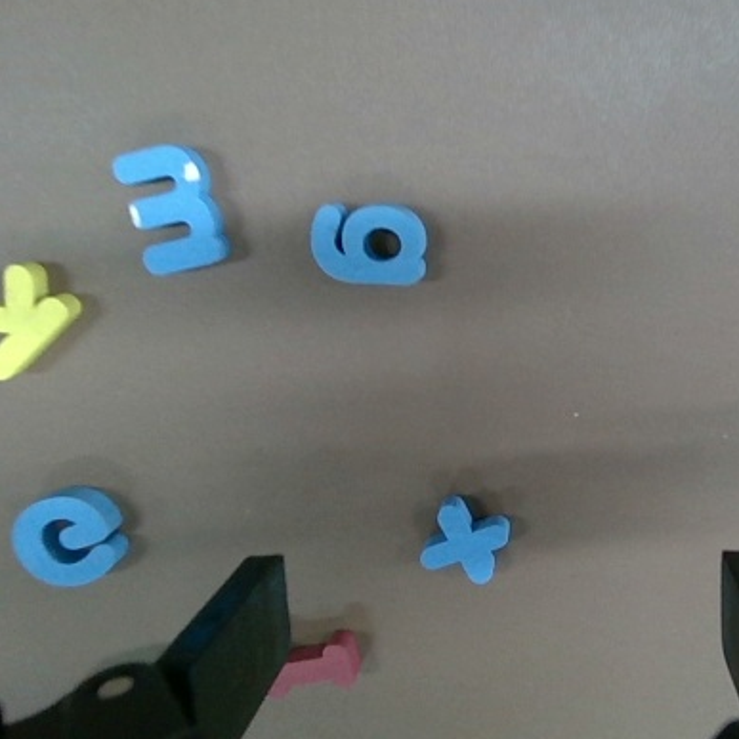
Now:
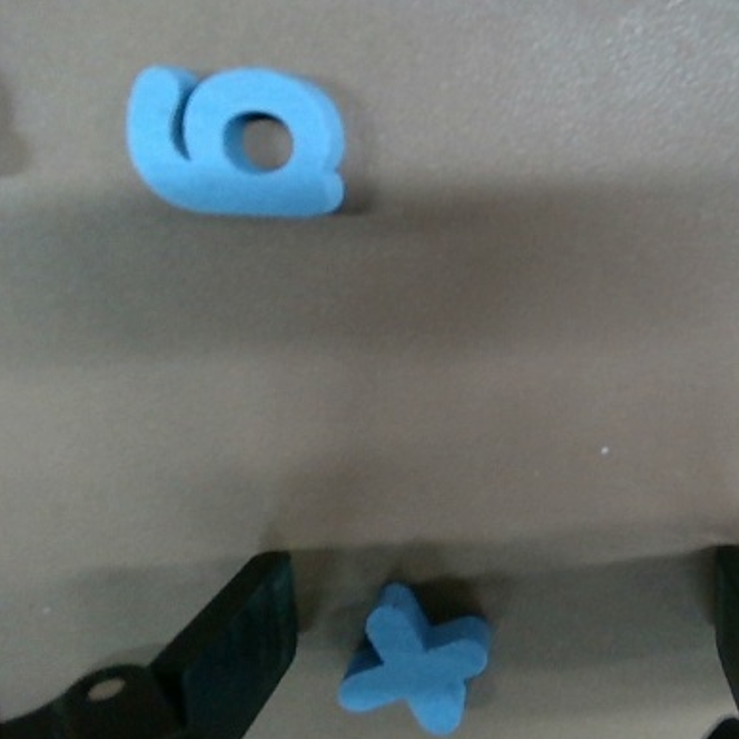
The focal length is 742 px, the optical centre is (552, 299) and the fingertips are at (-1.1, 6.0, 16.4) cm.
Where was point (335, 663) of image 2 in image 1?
[418, 541]
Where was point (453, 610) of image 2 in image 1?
[487, 511]
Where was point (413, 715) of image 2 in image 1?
[465, 571]
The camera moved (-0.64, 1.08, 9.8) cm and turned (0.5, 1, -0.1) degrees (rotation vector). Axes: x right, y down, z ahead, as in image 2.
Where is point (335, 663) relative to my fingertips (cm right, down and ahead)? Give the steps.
Same point in image 1: (418, 541)
Lens distortion: small
Corrected for the turn = (418, 541) rotated by (-0.5, -1, 0.1) degrees = (404, 549)
Shift in y = 549 − 663 = -114 px
Pixels from centre = 549 − 299 = 250 px
Depth = (focal length × move down − pixels from centre × move ahead) ÷ shift = (742 × 1.08 − 250 × 9.8) ÷ (-114) = (801.36 − 2450) ÷ (-114) = -1648.64 ÷ (-114) = 14.5 cm
Right of the camera = (x − centre x) × depth ÷ focal length = (335 − 552) × 14.5 ÷ 742 = -4.2 cm
Down from the camera = (y − centre y) × depth ÷ focal length = (663 − 299) × 14.5 ÷ 742 = 7.1 cm
From the fingertips = (right, down, depth) − fingertips = (-4.2, 7.1, 14.5) − (-1.1, 6.0, 16.4) = (-3.1, 1.1, -1.9) cm
If I closed now, would that point be between the fingertips? maybe
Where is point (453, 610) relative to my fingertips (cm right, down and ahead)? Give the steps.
Same point in image 1: (487, 511)
Lens distortion: small
Corrected for the turn = (487, 511) rotated by (-0.5, -1, 0.1) degrees = (473, 518)
Shift in y = 518 − 610 = -92 px
Pixels from centre = 518 − 299 = 219 px
Depth = (focal length × move down − pixels from centre × move ahead) ÷ shift = (742 × 1.08 − 219 × 9.8) ÷ (-92) = (801.36 − 2146.2) ÷ (-92) = -1344.84 ÷ (-92) = 14.6 cm
Right of the camera = (x − centre x) × depth ÷ focal length = (453 − 552) × 14.6 ÷ 742 = -1.9 cm
Down from the camera = (y − centre y) × depth ÷ focal length = (610 − 299) × 14.6 ÷ 742 = 6.1 cm
From the fingertips = (right, down, depth) − fingertips = (-1.9, 6.1, 14.6) − (-1.1, 6.0, 16.4) = (-0.8, 0.1, -1.8) cm
If I closed now, would that point be between the fingertips? yes
